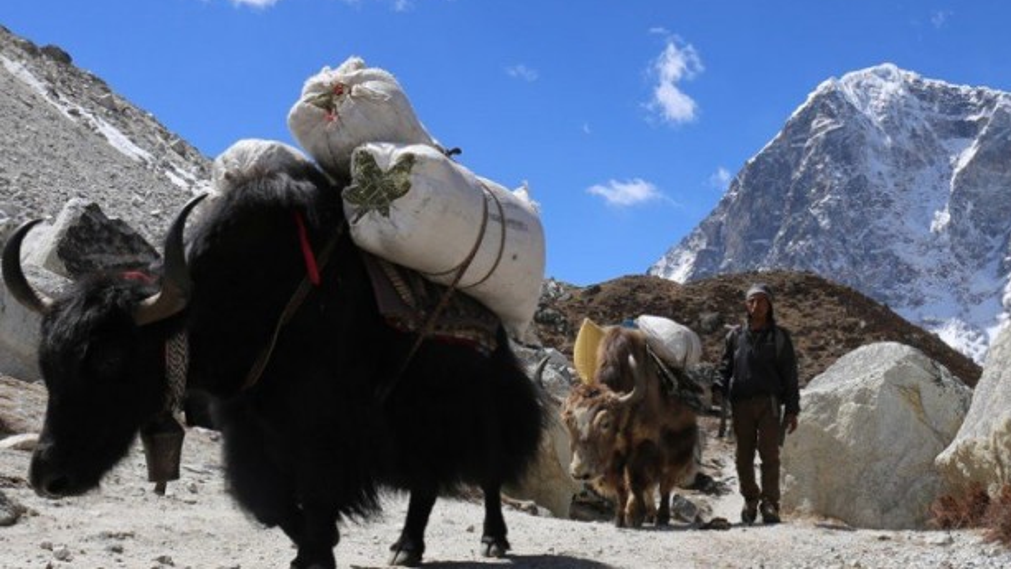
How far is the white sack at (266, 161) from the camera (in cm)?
482.8
